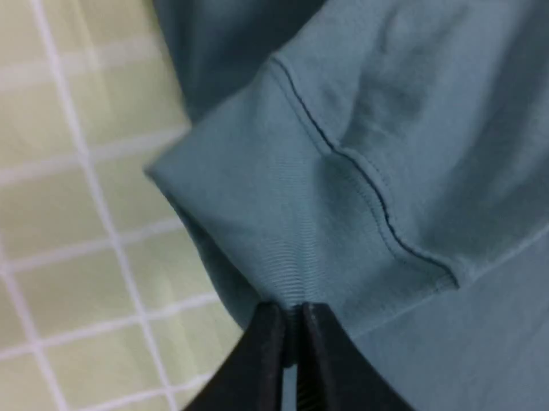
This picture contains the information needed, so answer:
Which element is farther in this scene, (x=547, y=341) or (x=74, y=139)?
(x=547, y=341)

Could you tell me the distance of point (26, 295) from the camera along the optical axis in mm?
208

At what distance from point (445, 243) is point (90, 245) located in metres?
0.140

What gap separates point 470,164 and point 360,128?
1.96 inches

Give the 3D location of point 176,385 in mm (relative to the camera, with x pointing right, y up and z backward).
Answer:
(-42, -78, -224)

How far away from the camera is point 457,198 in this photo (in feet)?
0.677

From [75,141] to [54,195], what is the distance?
0.023m

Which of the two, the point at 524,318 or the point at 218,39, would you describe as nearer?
the point at 218,39

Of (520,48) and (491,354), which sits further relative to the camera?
(491,354)

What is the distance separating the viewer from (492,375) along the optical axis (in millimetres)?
242

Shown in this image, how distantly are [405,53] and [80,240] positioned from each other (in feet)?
0.476

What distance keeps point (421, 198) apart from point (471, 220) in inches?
0.87

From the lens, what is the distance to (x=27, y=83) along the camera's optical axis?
19.4cm

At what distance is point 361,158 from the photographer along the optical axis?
190 millimetres

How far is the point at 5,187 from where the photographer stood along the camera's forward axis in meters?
0.200

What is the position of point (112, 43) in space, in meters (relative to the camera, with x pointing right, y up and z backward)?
(-0.060, 0.060, -0.195)

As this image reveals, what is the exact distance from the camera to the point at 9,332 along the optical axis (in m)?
0.211

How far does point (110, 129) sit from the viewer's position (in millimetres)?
200

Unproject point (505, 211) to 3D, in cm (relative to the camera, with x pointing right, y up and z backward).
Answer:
(9.2, -0.2, -20.5)

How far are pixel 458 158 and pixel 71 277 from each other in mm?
163

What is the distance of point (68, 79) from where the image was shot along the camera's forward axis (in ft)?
0.640
